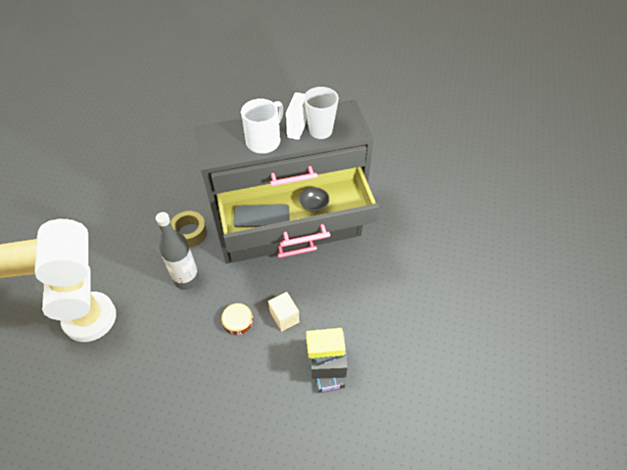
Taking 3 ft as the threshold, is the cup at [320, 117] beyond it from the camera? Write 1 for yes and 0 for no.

1

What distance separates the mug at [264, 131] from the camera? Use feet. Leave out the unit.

4

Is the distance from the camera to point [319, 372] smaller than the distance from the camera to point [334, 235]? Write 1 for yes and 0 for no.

1

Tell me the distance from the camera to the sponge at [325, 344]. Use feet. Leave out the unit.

4

